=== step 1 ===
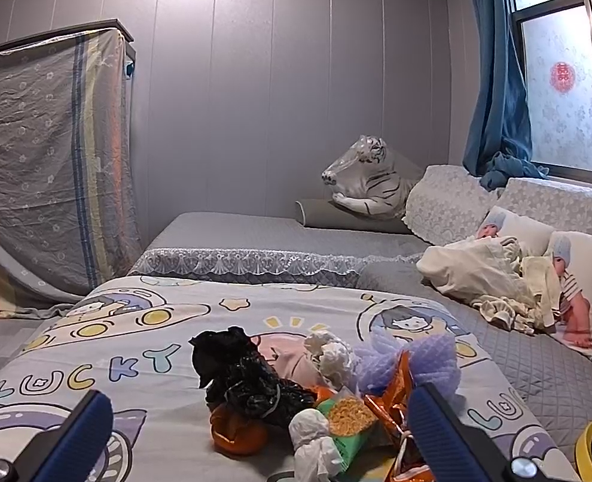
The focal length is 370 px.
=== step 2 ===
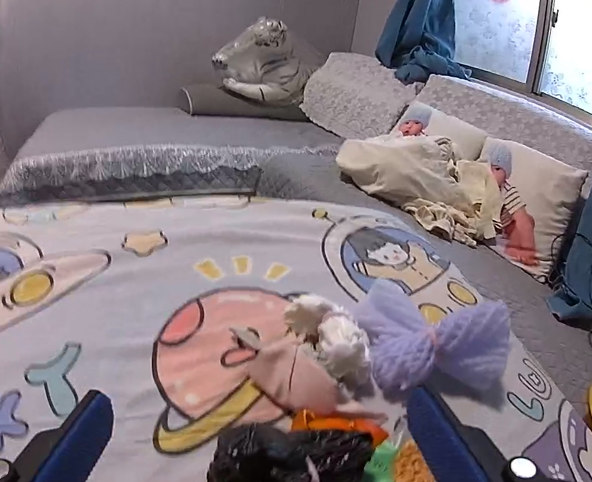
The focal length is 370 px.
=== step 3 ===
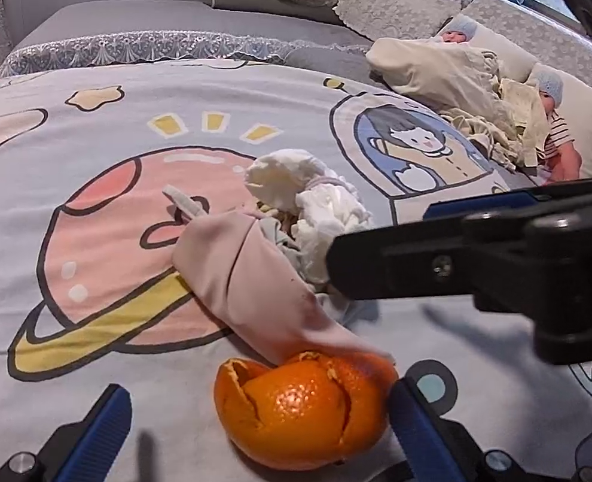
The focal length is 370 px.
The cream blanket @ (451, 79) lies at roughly 0.8 meters from the camera.
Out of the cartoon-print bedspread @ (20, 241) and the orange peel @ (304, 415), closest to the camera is the orange peel.
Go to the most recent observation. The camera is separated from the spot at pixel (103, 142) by 0.2 meters.
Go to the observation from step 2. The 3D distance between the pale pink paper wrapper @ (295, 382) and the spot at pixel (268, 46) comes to 2.0 meters.
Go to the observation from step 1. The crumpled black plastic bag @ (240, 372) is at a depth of 0.3 meters.
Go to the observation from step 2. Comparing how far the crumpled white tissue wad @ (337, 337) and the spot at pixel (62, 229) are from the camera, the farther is the spot at pixel (62, 229).
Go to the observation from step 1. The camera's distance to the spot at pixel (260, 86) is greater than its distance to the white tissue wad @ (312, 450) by 2.0 meters.
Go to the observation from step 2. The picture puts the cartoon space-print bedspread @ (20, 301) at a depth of 0.3 meters.
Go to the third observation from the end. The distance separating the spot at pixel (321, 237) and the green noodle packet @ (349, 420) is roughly 1.7 meters.
